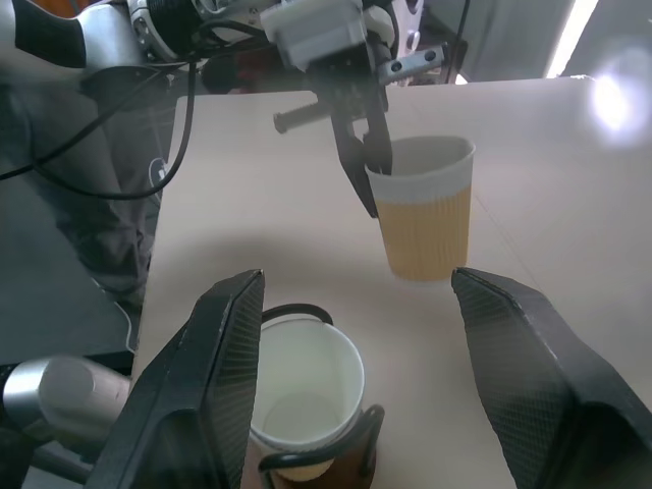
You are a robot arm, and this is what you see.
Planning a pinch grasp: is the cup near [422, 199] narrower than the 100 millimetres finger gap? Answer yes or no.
yes
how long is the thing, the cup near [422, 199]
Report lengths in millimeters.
99
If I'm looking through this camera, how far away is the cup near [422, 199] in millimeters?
243
